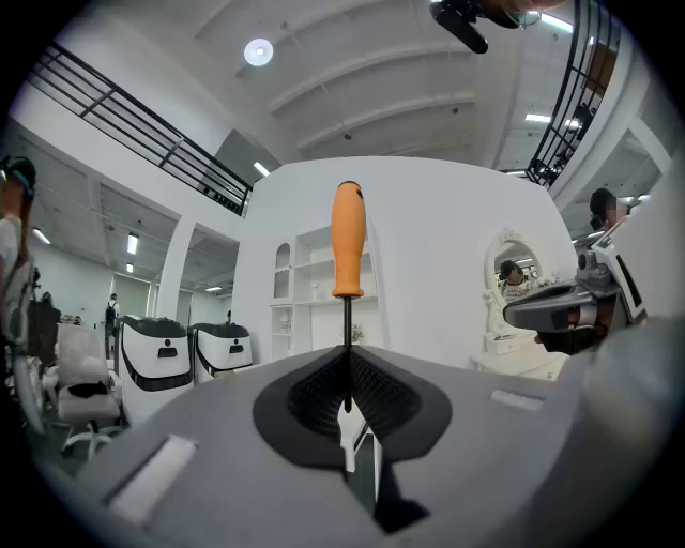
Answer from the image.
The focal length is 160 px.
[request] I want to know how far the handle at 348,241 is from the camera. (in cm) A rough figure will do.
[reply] Roughly 11 centimeters.
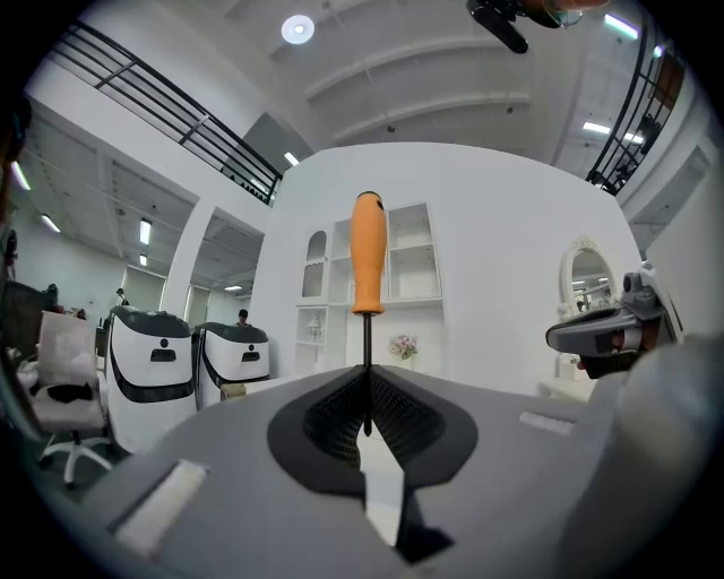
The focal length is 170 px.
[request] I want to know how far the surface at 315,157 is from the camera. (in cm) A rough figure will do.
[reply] Roughly 216 centimeters.
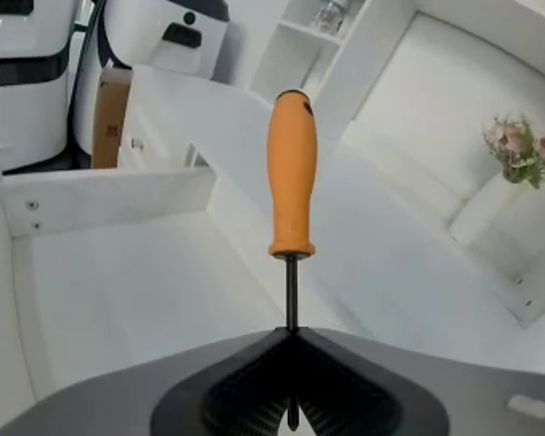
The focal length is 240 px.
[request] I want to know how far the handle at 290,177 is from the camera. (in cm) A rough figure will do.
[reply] Roughly 12 centimeters.
